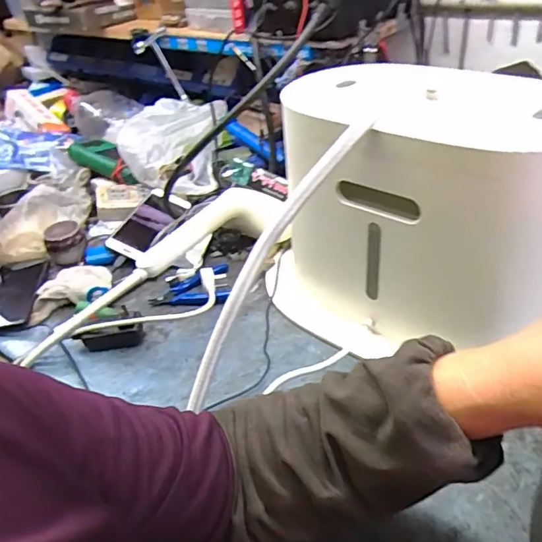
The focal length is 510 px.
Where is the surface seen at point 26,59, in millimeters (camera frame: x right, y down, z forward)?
(-644, -558, 1353)

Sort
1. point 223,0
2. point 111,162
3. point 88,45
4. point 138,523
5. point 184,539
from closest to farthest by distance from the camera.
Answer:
point 138,523, point 184,539, point 223,0, point 111,162, point 88,45

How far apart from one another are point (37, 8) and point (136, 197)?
505 mm

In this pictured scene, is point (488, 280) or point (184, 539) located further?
point (488, 280)

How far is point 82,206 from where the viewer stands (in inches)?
35.83

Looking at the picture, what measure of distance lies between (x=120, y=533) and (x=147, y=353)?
0.363 m

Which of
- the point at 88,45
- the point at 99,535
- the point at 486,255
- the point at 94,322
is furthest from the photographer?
the point at 88,45

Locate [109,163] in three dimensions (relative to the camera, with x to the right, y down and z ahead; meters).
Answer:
(-0.308, -0.204, 0.978)

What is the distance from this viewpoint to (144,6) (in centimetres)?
106.4

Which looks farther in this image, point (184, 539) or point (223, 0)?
point (223, 0)

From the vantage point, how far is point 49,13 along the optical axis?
104.0 cm

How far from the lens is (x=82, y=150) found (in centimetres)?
100.1

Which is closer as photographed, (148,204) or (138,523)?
(138,523)

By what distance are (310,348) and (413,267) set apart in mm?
164

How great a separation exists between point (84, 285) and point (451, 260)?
49.5cm

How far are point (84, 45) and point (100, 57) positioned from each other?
0.044 meters

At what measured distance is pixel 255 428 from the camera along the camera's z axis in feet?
1.258

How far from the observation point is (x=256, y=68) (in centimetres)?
89.7

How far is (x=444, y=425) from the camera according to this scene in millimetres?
302

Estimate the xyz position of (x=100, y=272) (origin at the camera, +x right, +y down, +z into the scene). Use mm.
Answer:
(-251, 2, 756)

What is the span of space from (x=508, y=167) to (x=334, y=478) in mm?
296

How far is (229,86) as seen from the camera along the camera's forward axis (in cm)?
106.8

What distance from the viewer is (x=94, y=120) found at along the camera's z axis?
113.0 cm
